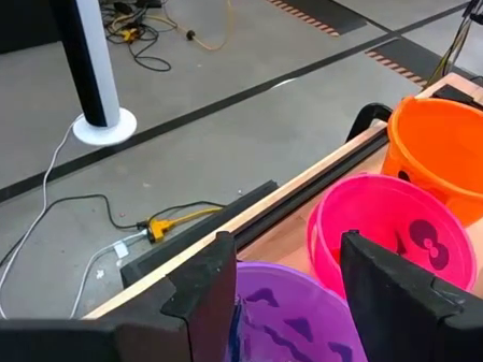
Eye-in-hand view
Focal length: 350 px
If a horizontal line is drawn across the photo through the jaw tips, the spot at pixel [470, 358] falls below it.
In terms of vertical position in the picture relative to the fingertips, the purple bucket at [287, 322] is further down.
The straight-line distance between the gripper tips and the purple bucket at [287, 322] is 8.3 in.
